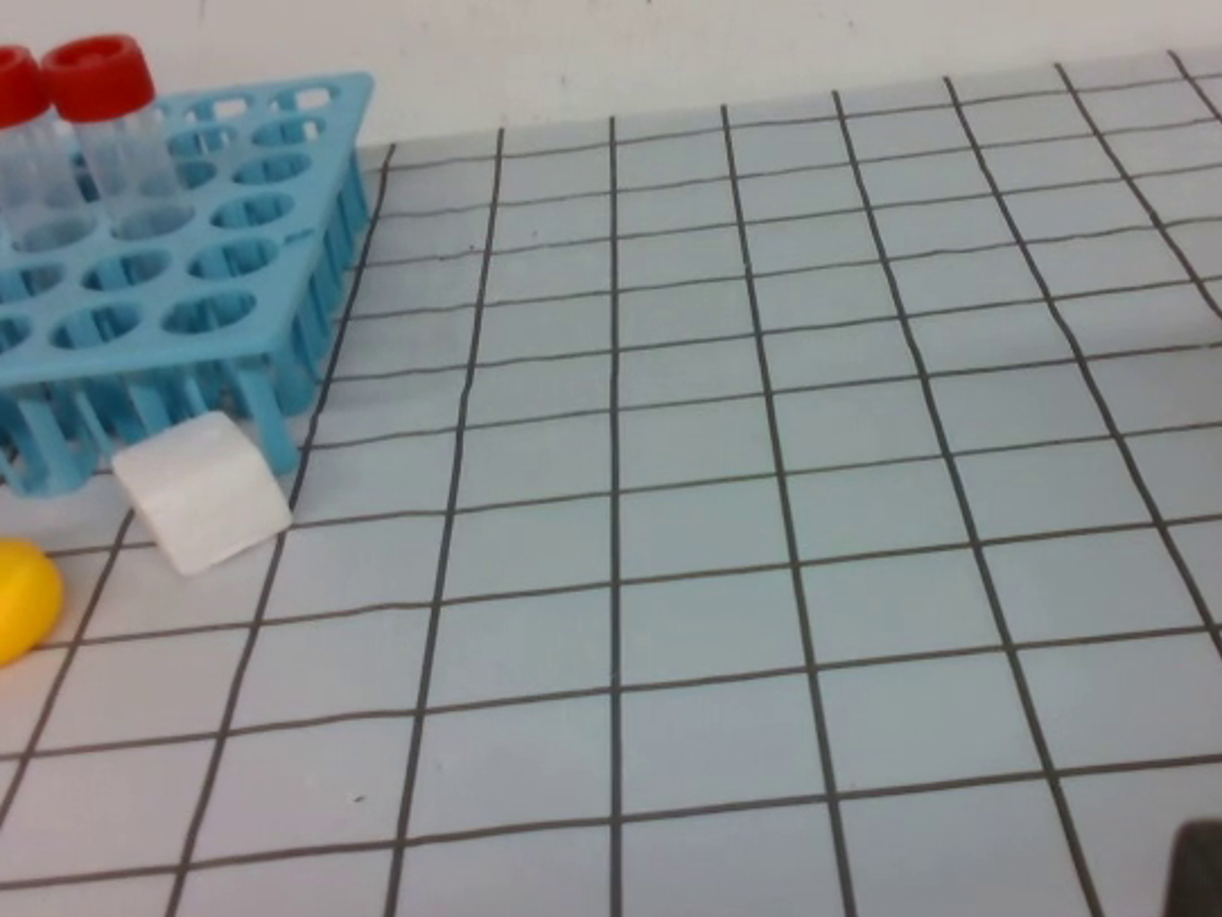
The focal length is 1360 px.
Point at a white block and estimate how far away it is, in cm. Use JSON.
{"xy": [204, 488], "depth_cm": 37.6}
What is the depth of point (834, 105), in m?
0.594
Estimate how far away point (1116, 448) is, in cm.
39.8
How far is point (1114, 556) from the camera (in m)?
0.364
